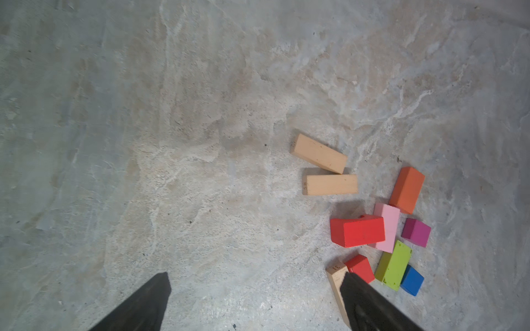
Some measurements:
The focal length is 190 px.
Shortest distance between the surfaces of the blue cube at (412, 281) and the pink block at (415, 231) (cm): 2.9
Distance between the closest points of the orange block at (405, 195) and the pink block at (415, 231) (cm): 1.3
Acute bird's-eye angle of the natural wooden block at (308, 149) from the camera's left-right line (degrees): 20
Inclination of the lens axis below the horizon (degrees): 75
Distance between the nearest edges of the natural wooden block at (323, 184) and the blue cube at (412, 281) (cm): 12.7
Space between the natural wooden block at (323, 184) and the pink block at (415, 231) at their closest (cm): 9.9
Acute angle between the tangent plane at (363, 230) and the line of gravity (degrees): 88
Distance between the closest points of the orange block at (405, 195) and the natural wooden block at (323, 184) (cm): 6.3
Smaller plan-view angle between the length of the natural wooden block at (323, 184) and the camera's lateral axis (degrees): 1
